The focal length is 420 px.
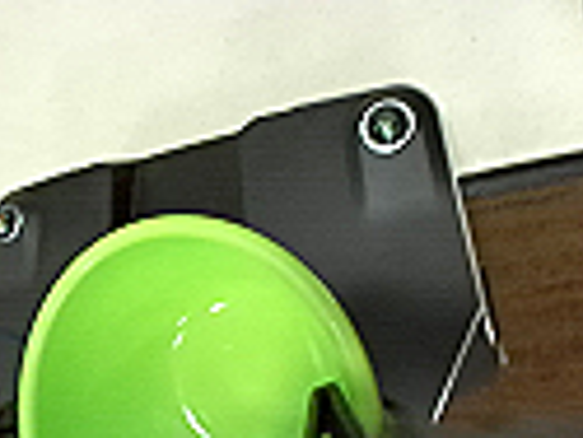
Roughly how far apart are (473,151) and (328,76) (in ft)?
0.95

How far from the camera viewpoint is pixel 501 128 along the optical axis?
678 mm

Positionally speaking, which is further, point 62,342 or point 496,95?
point 496,95

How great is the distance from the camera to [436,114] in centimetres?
43.5

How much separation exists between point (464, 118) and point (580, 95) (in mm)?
169

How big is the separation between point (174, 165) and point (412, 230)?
0.34m

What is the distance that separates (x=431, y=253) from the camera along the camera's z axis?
0.41m

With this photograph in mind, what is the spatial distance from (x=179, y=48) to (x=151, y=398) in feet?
2.82

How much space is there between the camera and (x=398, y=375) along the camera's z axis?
38.9 centimetres

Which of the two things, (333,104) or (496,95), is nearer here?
(333,104)

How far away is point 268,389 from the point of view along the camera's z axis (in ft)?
0.54

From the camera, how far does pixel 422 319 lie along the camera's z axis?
1.304ft

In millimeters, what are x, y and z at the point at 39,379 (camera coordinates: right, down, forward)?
(-86, 55, 143)

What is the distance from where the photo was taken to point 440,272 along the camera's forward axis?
0.40 metres

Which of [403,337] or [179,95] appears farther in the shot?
[179,95]

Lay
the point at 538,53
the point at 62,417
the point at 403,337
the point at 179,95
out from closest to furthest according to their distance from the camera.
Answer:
the point at 62,417 < the point at 403,337 < the point at 538,53 < the point at 179,95

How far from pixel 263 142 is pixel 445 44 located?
426 mm

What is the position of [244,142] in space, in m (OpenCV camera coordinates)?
(-0.055, -0.092, 0.500)

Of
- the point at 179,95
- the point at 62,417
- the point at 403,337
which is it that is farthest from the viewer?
the point at 179,95

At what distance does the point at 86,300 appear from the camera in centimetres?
15.2

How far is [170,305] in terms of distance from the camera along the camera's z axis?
0.17m

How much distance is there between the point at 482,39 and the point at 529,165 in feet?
0.74

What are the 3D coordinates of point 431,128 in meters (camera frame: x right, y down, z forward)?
(0.143, -0.093, 0.433)
